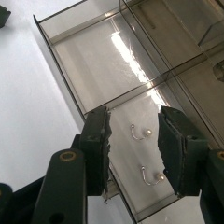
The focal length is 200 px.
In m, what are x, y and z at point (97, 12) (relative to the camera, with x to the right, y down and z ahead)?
(-0.012, -0.086, 0.176)

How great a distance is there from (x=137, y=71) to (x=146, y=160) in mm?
68

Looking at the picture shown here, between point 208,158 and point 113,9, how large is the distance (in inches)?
6.06

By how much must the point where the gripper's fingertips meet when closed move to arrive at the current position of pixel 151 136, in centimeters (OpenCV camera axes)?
(1.7, 1.1, 3.2)

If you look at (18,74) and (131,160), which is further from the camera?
(18,74)

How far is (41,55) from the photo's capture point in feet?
0.550

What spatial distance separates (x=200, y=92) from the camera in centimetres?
15.0

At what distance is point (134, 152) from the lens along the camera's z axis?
5.61 inches

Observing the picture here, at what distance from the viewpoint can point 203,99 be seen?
0.149 metres

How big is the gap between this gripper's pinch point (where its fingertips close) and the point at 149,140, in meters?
0.038

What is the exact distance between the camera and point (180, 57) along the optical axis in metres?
0.160

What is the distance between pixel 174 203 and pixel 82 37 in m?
0.144

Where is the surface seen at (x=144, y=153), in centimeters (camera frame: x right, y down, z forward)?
(2.3, 2.9, 14.2)

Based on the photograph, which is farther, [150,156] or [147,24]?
[147,24]

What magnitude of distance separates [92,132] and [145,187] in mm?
82

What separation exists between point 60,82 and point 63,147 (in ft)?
0.166

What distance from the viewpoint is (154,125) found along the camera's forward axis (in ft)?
0.480

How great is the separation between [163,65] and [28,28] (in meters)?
0.118

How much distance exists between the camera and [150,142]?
14.4 cm

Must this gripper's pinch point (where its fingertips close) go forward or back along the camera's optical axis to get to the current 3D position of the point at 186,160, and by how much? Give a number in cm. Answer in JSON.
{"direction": "back", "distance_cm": 4.5}

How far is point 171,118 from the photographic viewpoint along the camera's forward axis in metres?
0.082

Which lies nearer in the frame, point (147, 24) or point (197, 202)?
point (197, 202)

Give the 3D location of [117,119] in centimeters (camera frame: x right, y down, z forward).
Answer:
(0.4, 0.6, 14.9)

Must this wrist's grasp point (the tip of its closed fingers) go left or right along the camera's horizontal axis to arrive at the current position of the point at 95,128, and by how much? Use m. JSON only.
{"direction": "left", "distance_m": 0.017}

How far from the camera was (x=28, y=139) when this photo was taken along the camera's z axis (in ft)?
0.490
